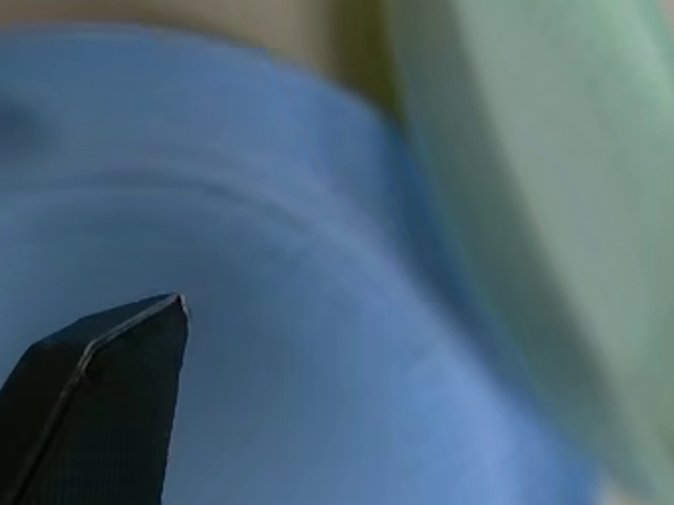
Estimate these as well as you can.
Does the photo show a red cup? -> No.
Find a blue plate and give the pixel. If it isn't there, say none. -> (285, 450)
